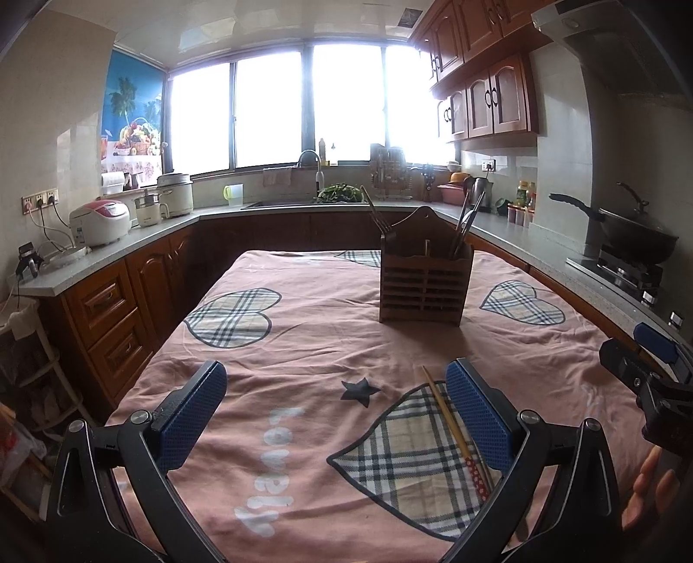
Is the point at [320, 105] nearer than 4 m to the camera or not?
yes
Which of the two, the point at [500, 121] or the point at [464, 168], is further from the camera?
Probably the point at [464, 168].
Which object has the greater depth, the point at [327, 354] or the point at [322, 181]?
The point at [322, 181] lies farther out.
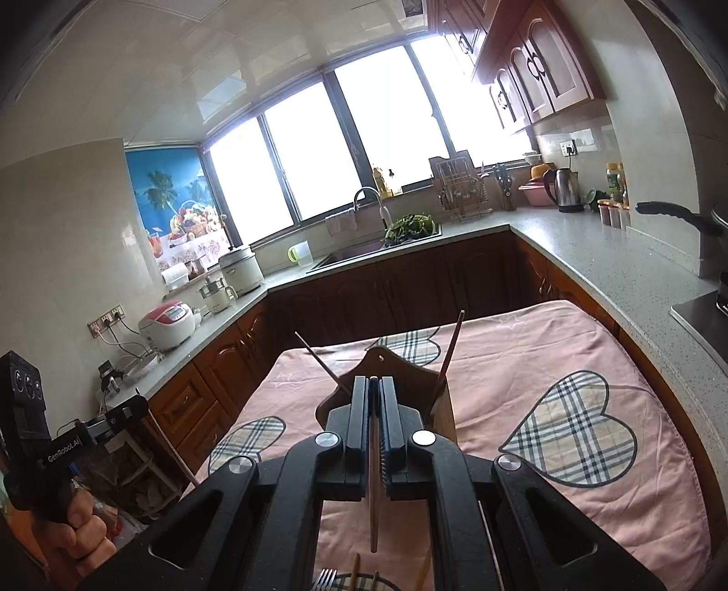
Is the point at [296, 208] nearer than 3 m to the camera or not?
yes
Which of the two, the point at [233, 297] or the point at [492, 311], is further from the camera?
Probably the point at [233, 297].
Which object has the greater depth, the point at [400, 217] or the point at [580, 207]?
The point at [400, 217] lies farther out.
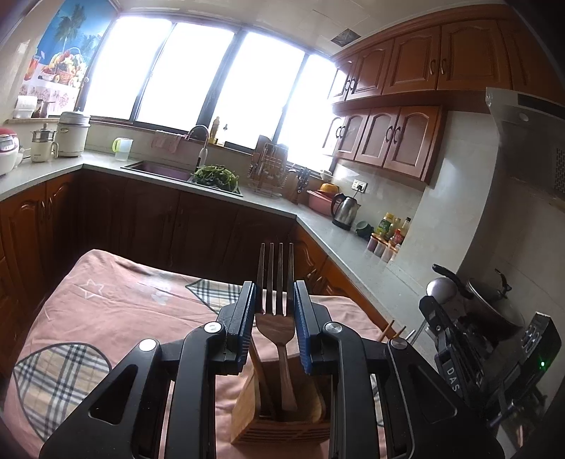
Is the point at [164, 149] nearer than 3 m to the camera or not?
yes
